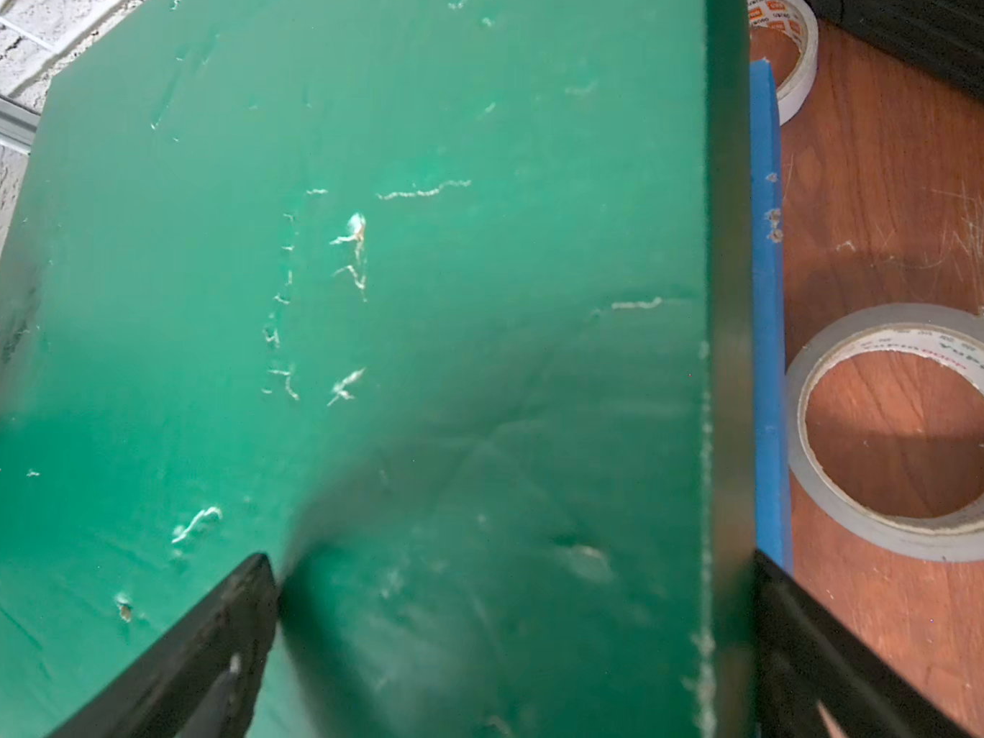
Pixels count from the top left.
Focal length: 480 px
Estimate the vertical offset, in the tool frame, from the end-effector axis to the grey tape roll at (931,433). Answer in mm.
down by 64 millimetres

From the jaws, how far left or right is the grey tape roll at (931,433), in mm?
right by 198 millimetres

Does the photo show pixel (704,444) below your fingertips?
no

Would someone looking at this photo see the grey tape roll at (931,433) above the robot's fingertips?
yes

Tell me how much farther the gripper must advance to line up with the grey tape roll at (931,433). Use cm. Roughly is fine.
12 centimetres

